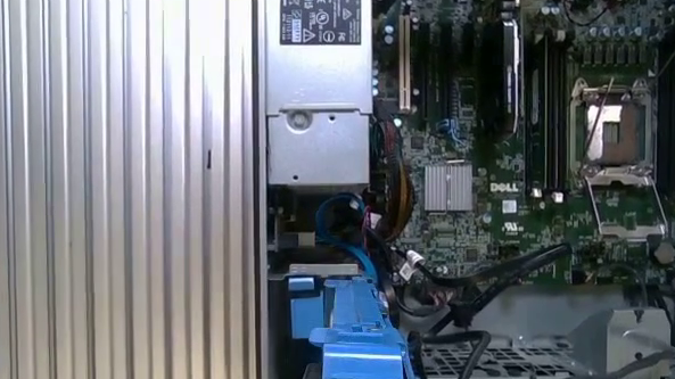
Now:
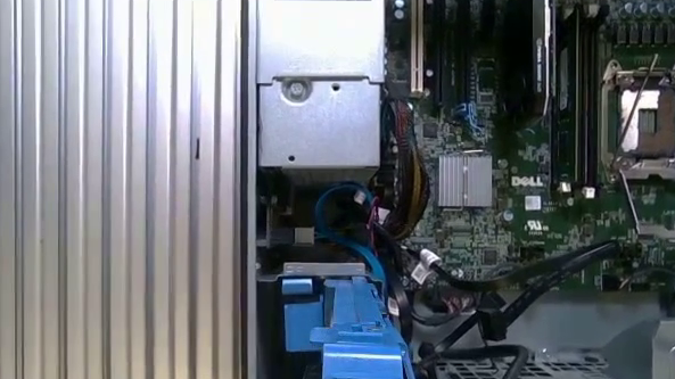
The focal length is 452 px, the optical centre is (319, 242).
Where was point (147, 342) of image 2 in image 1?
[166, 333]
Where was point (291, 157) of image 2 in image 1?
[295, 176]
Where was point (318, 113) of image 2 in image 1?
[317, 139]
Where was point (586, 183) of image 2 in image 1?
[556, 189]
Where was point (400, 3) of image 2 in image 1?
[389, 29]
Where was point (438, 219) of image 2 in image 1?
[425, 221]
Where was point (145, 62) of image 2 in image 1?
[160, 81]
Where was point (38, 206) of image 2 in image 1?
[66, 212]
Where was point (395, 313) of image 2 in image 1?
[385, 306]
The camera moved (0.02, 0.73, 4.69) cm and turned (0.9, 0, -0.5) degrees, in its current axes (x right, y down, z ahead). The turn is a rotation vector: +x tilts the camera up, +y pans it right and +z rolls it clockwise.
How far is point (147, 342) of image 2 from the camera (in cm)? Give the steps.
In image 1: (166, 333)
Lens distortion: small
Without the rotation = (166, 333) rotated by (-0.9, 0, 0.5) degrees = (165, 339)
Parallax in x = 165 - 147 = 18 px
Pixels from centre = 165 - 319 = -154 px
Depth = (focal length * move right - pixels from centre * move ahead) / parallax = (452 * 0.02 - (-154) * 4.69) / 18 = (9.04 - (-722.26)) / 18 = 731.3 / 18 = 40.6 cm
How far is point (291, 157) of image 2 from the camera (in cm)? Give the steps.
In image 1: (295, 176)
Lens distortion: small
Without the rotation = (295, 176) rotated by (-0.9, 0, 0.5) degrees = (296, 183)
Parallax in y = 183 - 157 = 26 px
Pixels from centre = 183 - 242 = -59 px
Depth = (focal length * move down - pixels from centre * move ahead) / parallax = (452 * 0.73 - (-59) * 4.69) / 26 = (329.96 - (-276.71)) / 26 = 606.67 / 26 = 23.3 cm
